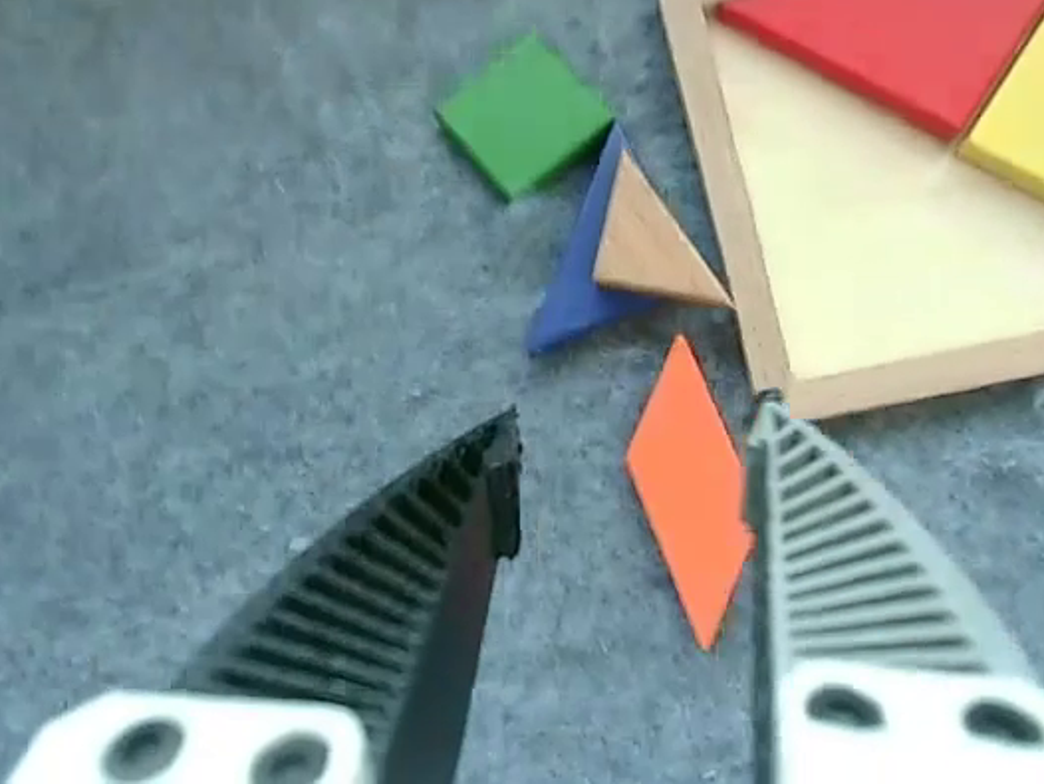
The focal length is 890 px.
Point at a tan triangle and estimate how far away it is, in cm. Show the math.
Location: (644, 257)
Opposite edges: (599, 284), (679, 228)
Size in the image = √((679 − 599)² + (284 − 228)²) = 98 px
Actual size ≈ 2.3 cm
Distance from the camera = focal length × actual size ÷ size in the image = 890 × 2.3 ÷ 98 = 20.9 cm
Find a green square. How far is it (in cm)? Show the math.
Location: (524, 118)
Opposite edges: (474, 163), (574, 78)
Size in the image = √((574 − 474)² + (163 − 78)²) = 131 px
Actual size ≈ 3.4 cm
Distance from the camera = focal length × actual size ÷ size in the image = 890 × 3.4 ÷ 131 = 23.1 cm
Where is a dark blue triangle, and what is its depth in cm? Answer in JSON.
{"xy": [578, 306], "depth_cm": 22.2}
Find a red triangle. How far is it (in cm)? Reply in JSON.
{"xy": [921, 30], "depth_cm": 22.2}
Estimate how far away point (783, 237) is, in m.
0.224
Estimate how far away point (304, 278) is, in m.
0.243
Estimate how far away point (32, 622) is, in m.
0.238
